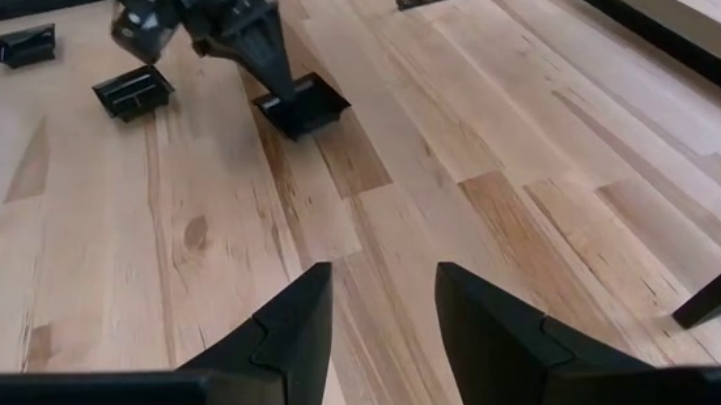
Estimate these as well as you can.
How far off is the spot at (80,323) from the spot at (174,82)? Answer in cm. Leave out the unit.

26

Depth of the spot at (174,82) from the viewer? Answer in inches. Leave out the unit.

17

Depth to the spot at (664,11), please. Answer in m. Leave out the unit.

0.21

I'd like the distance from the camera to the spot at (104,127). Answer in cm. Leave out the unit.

39

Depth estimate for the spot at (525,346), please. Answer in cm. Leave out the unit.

6

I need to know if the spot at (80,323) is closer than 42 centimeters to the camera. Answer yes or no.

yes

